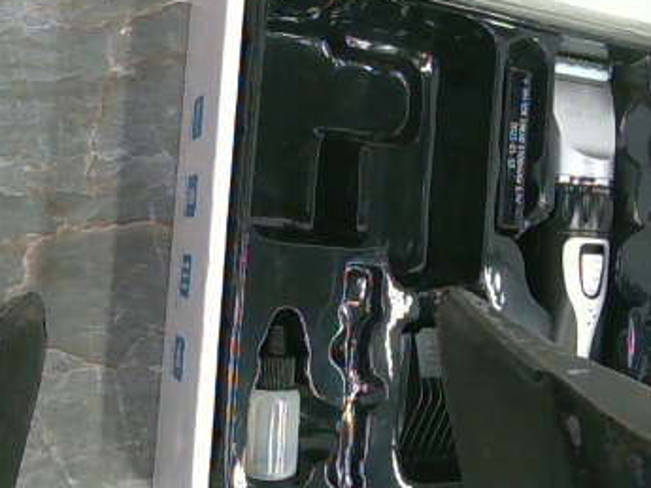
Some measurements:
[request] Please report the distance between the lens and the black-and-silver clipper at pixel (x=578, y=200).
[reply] Around 31.0 cm
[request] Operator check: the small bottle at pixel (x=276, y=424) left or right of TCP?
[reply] Right
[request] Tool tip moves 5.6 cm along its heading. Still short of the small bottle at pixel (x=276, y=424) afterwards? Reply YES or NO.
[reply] NO
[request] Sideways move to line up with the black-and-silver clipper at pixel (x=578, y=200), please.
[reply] Right: 14.1 cm
